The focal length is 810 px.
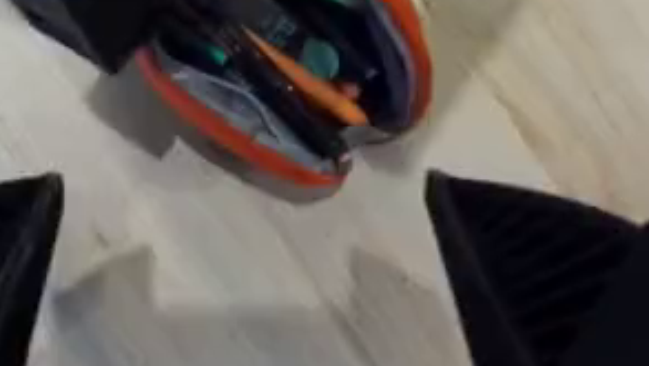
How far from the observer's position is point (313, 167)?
1.208ft

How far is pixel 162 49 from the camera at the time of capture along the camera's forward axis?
379 mm

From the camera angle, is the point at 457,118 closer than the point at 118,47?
No

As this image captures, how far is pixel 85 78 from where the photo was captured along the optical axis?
1.313 feet

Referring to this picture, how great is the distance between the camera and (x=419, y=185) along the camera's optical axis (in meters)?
0.428

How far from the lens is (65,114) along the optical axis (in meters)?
0.397

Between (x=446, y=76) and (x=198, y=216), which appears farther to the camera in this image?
(x=446, y=76)

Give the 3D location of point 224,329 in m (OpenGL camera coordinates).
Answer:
(-0.050, -0.072, -0.404)

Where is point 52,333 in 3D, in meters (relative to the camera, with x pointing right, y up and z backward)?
(-0.132, -0.073, -0.388)

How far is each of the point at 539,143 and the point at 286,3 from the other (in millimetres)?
155

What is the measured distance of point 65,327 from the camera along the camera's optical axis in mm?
389

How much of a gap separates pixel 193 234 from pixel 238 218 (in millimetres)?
24

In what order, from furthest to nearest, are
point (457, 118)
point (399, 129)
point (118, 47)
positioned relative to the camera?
1. point (457, 118)
2. point (399, 129)
3. point (118, 47)

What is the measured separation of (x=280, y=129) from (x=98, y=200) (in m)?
0.101

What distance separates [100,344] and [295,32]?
179 mm

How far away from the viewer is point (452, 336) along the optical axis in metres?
0.424

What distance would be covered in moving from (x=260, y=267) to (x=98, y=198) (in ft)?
0.288

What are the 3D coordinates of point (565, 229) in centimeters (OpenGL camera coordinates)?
(4.3, -0.8, -15.5)

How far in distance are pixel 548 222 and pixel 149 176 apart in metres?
0.277

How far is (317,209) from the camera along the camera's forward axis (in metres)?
0.417

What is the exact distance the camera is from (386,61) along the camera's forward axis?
352mm

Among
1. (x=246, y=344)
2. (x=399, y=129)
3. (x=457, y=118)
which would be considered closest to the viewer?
(x=399, y=129)

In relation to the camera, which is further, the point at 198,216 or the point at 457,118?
the point at 457,118
